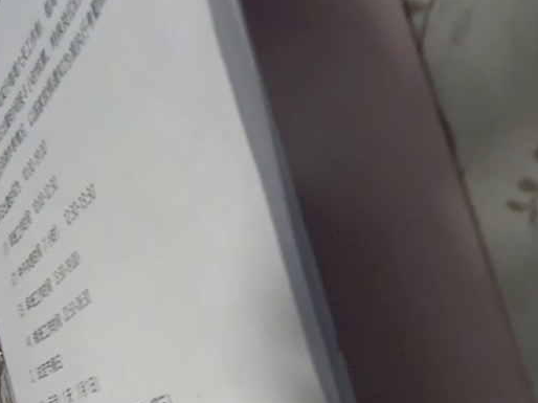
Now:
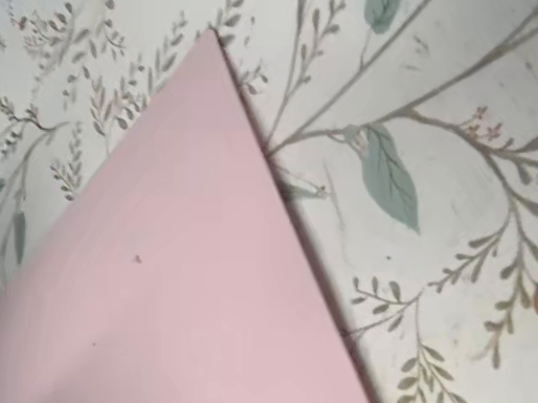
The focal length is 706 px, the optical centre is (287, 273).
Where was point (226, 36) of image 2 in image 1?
out of view
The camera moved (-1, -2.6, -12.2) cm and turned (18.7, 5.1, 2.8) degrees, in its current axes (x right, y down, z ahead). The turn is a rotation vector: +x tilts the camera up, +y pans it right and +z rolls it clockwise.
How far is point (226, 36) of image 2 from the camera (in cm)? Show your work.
In image 1: out of view, so can't triangulate
Depth ≈ 26.1 cm
